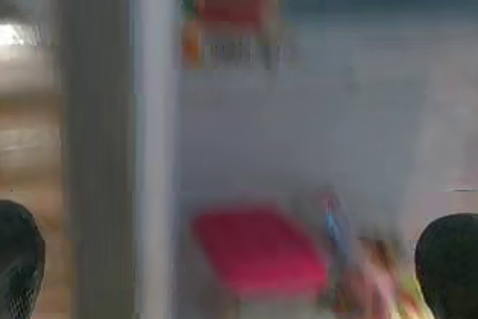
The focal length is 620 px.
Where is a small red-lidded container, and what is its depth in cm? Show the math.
Position in the image: (266, 265)
Endpoints: (206, 294), (326, 274)
Apparent size = √((326 − 206)² + (294 − 274)²) = 122 px
Physical size ≈ 7.3 cm
Depth = focal length × physical size / apparent size = 620 × 7.3 / 122 = 37.1 cm
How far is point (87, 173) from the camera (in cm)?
16.7
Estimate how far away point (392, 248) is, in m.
0.438
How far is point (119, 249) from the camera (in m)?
0.178
